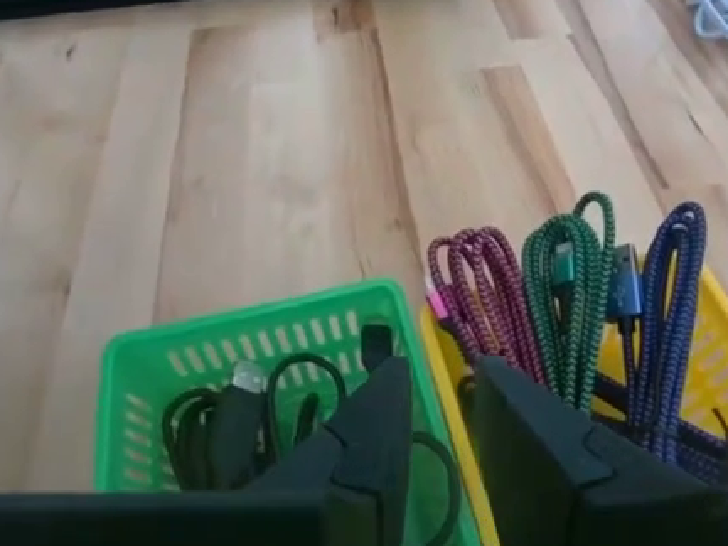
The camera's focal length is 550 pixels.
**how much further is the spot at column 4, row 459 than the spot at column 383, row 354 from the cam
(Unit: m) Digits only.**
0.041

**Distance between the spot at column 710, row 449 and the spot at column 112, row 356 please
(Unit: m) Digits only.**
0.207

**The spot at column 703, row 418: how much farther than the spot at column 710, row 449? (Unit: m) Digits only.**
0.027

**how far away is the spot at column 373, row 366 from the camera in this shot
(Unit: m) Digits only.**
0.199

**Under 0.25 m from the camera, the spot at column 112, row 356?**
Yep.

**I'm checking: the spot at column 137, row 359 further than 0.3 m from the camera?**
Nope.

